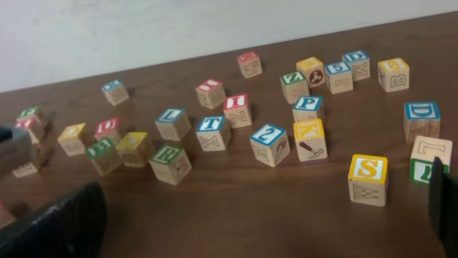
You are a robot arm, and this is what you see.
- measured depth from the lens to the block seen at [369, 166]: 0.278 m.
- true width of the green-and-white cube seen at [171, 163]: 0.040 m.
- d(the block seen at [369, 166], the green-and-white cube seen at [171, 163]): 0.200 m.
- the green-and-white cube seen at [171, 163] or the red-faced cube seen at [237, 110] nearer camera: The green-and-white cube.
